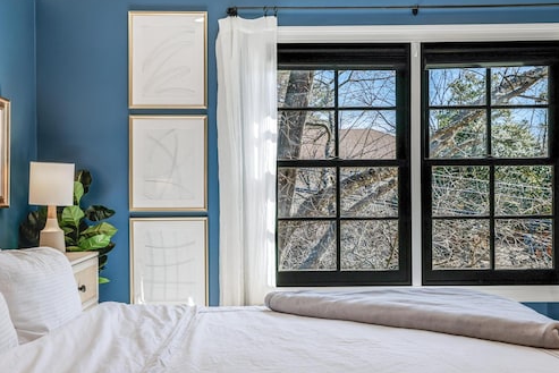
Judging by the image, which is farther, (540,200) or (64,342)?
(540,200)

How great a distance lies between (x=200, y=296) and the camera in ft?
11.1

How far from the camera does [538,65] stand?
11.4 feet

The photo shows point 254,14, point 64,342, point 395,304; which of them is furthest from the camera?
point 254,14

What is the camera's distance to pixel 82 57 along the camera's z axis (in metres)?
3.43

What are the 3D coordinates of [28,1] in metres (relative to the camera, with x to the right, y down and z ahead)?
(-1.56, -1.15, 3.33)

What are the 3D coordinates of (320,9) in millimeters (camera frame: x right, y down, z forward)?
(258, -1119, 3382)

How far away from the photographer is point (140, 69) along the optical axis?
3.41 m

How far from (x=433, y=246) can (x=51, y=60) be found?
274cm

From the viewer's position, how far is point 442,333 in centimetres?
185

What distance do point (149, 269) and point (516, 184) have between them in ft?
7.98

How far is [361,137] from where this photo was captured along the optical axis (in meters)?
3.52

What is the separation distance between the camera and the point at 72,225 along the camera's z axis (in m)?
3.18

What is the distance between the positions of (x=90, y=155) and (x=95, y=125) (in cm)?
20

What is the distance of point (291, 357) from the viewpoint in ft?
5.16

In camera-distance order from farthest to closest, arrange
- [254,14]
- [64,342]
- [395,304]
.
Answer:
[254,14]
[395,304]
[64,342]

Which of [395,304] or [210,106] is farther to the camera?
[210,106]

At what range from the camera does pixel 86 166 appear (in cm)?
342

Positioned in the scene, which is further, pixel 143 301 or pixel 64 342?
pixel 143 301

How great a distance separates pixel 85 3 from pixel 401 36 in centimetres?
203

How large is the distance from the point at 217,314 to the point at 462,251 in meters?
1.95

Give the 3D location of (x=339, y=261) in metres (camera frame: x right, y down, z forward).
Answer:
(0.39, 0.49, 3.50)

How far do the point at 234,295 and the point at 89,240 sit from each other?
3.00ft
